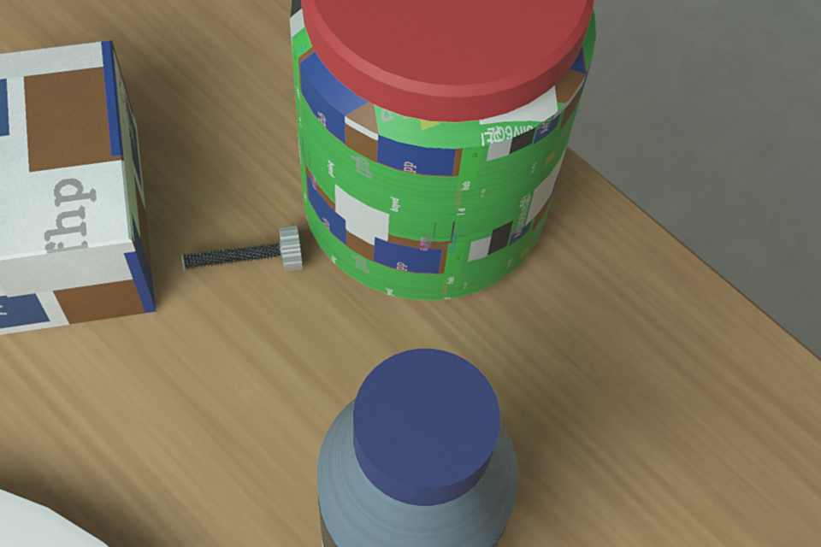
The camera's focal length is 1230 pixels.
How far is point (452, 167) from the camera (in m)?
0.320
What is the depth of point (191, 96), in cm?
43.1
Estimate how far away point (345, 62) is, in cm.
30.1
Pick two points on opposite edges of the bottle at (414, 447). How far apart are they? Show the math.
Physical size: about 4.4 cm
Edge pixels: (321, 447), (513, 447)
Size in pixels = 513 - 321 = 192 px
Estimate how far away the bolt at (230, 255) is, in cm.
39.6
